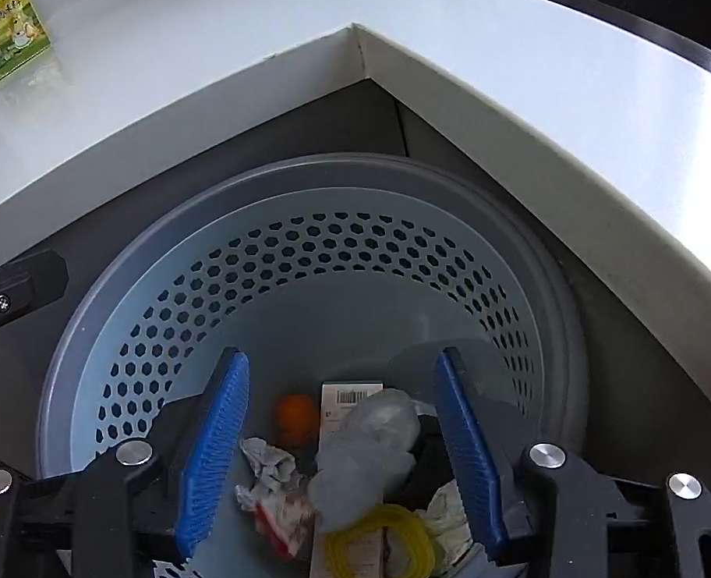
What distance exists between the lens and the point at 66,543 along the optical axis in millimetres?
63

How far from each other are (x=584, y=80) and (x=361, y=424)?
29.6cm

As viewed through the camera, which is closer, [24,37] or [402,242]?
[402,242]

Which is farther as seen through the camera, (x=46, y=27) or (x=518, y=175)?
(x=46, y=27)

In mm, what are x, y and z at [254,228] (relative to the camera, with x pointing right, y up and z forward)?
(-65, 38, 301)

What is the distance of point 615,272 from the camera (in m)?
0.134

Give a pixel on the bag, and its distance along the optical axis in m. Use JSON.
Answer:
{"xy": [364, 450], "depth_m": 0.358}

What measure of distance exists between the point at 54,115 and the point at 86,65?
0.119 meters

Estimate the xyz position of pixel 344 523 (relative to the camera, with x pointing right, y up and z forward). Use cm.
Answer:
(-0.7, -17.8, 33.3)

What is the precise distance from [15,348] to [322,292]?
238mm

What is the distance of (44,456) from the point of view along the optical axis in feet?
0.624

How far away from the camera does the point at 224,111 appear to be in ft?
0.815

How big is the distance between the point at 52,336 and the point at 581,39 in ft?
1.224

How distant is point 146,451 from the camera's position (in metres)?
0.078

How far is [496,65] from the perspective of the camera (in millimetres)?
174

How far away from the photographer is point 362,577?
0.309 metres

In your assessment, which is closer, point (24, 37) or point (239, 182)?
point (239, 182)

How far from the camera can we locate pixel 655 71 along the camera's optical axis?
14.9 centimetres
